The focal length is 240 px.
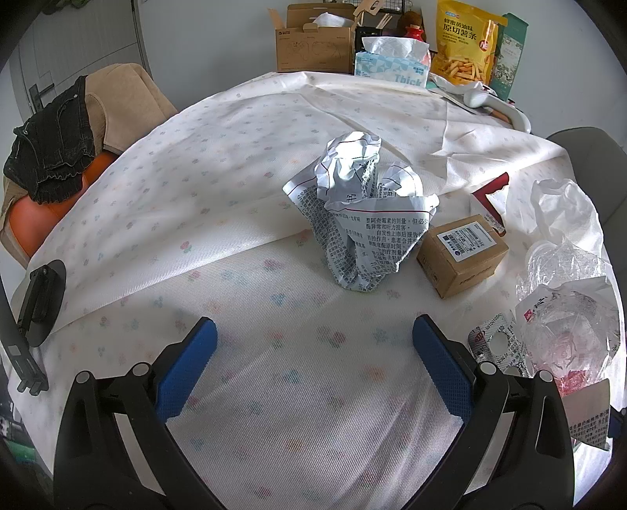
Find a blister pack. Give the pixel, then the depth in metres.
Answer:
[498,345], 0.100 metres

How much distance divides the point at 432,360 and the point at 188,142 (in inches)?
11.73

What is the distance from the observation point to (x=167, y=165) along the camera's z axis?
0.672ft

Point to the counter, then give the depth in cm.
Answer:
[196, 188], 17.8 cm

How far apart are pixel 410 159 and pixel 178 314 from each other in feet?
0.711

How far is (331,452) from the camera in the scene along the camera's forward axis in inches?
3.07

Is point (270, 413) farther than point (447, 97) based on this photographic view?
No

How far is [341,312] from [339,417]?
0.174ft

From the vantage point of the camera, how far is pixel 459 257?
0.105 meters

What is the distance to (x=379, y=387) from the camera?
96 mm

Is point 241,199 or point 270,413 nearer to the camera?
point 270,413

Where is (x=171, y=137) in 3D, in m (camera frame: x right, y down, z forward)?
(-0.182, -0.145, 0.244)

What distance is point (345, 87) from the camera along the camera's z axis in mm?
326

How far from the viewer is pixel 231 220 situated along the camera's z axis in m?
0.138

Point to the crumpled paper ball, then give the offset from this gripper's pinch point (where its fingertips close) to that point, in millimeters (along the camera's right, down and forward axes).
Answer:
(358,212), offset (18, -50, -35)

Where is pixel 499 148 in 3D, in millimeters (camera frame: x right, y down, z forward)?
(237, -131, 218)

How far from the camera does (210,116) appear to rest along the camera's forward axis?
0.905 feet

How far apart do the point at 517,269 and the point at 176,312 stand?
0.745 ft

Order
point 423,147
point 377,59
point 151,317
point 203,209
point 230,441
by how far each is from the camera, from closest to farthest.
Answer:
1. point 230,441
2. point 151,317
3. point 203,209
4. point 423,147
5. point 377,59

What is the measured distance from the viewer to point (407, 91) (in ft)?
1.085

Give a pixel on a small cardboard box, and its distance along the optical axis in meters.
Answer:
[462, 254], 0.106 meters
